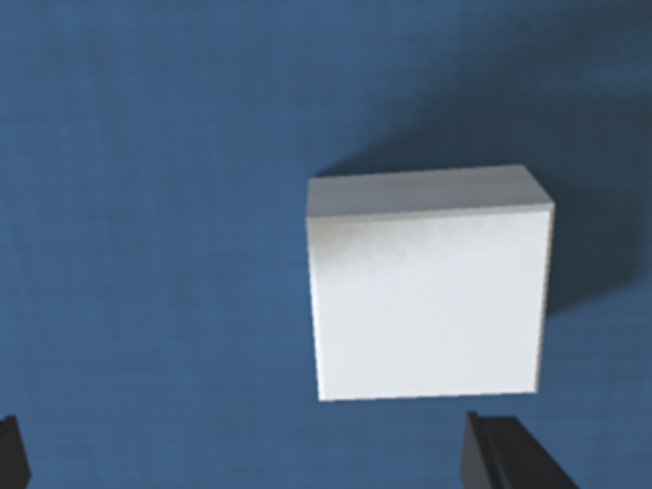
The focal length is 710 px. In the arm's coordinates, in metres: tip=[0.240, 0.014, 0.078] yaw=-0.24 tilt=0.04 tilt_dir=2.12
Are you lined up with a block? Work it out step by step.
Block: pixel (428, 281)
Going straight down, the gripper lands at: (267, 285)
Offset right in the picture ~ 0.029 m
Offset up in the picture ~ 0.012 m
Picture right, in the arm's axes = (cos(yaw), sin(yaw)) = (cos(-0.24), sin(-0.24)) = (0.971, -0.238)
Picture up, in the arm's axes = (-sin(yaw), cos(yaw)) = (0.238, 0.971)
Move = offset right * picture right + offset up * picture up = 0.029 * (0.971, -0.238) + 0.012 * (0.238, 0.971) = (0.031, 0.005) m
Goal = tip + move = (0.240, 0.014) + (0.031, 0.005) = (0.271, 0.019) m
Length of the move = sqrt(0.031**2 + 0.005**2) = 0.031 m
Lined up (within 0.02 m)? 0.031 >= 0.02, so no
